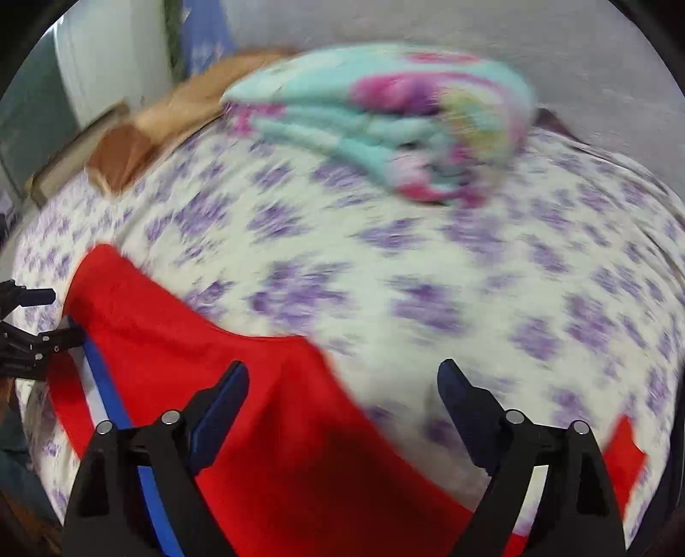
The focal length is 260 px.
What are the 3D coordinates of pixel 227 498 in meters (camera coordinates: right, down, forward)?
(-0.066, 0.118, 0.107)

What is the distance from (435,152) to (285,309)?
18.3 cm

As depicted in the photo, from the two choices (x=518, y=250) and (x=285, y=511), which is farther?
(x=518, y=250)

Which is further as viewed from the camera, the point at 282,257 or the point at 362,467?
the point at 282,257

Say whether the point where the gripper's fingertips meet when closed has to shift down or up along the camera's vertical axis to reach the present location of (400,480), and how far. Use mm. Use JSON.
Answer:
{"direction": "down", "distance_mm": 65}

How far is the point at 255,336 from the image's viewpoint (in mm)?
160

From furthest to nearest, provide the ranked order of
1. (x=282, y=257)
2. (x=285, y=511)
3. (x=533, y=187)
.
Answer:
(x=533, y=187)
(x=282, y=257)
(x=285, y=511)

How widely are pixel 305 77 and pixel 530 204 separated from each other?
30.9cm

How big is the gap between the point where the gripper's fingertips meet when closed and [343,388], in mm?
21

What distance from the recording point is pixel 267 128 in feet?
0.961

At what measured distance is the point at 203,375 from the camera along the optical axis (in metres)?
0.146

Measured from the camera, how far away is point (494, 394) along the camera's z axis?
0.464ft

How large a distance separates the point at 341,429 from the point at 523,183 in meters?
0.353

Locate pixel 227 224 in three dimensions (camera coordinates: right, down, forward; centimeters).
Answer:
(-10.1, -6.1, 21.0)

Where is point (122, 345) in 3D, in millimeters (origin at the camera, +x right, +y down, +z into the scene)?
(-176, 41, 154)

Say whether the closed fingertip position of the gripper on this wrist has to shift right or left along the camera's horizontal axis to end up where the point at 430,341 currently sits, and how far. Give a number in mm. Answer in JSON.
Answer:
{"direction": "right", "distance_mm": 54}

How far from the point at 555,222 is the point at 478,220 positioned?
0.419ft

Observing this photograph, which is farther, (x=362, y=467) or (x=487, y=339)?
(x=487, y=339)

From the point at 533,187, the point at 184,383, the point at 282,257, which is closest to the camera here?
the point at 184,383

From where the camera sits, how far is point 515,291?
18.0 cm

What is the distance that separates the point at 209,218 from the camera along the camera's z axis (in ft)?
0.708

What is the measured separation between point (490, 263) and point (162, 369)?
0.862 feet

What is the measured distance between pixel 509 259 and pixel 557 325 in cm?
7.3

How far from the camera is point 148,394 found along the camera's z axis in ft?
0.446

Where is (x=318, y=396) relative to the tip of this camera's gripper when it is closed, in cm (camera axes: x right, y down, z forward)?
(-1.4, 2.1, 1.1)

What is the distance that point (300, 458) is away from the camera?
0.405 ft

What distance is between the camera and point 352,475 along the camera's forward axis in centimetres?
11.8
